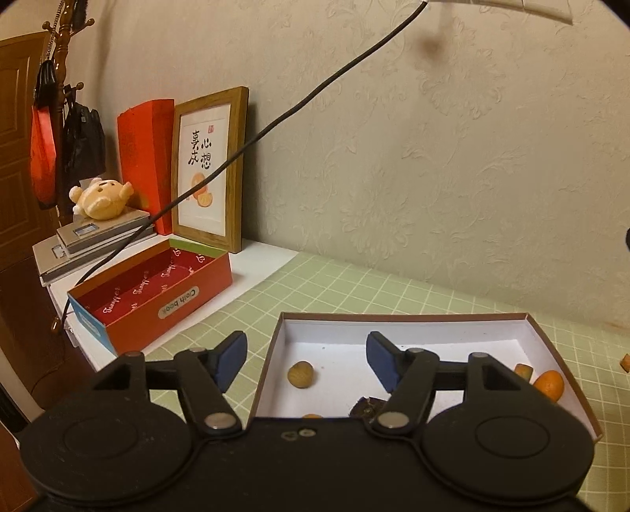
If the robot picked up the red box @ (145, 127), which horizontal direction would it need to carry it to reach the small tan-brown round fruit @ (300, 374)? Right.
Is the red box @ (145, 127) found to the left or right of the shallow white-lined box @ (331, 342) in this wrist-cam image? Left.
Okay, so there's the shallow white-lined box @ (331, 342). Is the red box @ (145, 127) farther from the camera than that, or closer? Farther.
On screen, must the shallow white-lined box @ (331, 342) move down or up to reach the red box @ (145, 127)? Up.
